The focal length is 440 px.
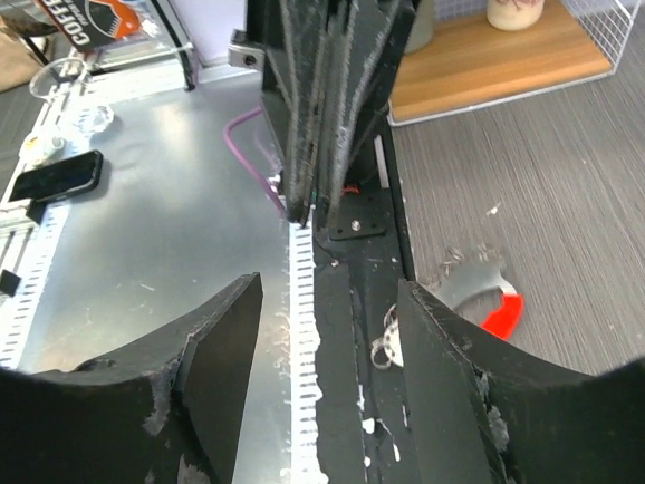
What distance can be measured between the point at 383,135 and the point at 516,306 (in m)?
0.28

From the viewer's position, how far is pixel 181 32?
27.13 inches

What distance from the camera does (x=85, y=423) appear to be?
0.171 ft

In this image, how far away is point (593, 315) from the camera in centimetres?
41.2

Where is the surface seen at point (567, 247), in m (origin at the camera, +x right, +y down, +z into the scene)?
(0.259, 0.005, 0.452)

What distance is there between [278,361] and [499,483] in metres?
0.41

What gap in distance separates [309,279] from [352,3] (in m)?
0.37

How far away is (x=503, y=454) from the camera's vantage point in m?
0.06

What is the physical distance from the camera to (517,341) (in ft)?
1.36

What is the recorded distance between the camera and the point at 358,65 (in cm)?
15.1

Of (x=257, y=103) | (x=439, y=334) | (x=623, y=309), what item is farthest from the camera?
(x=257, y=103)

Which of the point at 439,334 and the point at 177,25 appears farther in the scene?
the point at 177,25

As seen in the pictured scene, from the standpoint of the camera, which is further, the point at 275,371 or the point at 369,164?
the point at 369,164

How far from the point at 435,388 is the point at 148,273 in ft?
1.69

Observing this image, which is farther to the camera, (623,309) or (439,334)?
(623,309)

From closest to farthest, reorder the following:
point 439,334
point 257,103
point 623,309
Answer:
point 439,334
point 623,309
point 257,103

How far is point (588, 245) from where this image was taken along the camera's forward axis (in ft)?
1.47

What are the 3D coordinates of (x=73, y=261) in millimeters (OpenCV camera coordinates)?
(-331, 26, 587)

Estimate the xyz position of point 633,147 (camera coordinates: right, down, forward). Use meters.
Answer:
(0.363, -0.110, 0.494)

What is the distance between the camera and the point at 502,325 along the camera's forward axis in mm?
424

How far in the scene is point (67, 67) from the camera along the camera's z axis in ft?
2.79

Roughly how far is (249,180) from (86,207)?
0.24 m

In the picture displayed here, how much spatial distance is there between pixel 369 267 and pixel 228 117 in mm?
346
